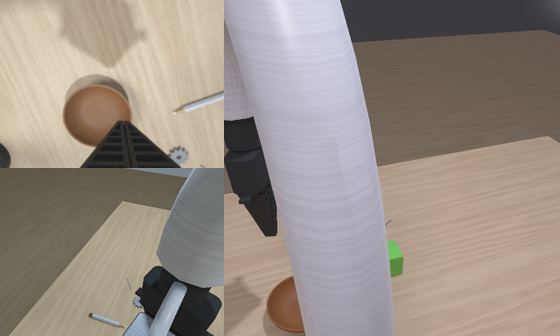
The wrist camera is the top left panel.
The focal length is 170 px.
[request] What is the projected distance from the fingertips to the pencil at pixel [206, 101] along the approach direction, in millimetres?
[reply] Approximately 124 millimetres
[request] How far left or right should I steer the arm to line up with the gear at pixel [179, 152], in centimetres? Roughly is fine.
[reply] Right by 11 centimetres
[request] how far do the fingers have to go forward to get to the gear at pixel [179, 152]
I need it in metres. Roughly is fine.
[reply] Approximately 0.13 metres
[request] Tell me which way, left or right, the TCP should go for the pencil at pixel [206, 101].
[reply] Right
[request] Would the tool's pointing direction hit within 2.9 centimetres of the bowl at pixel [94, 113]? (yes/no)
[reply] No
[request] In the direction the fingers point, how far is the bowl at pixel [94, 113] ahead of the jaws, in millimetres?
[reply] Approximately 134 millimetres
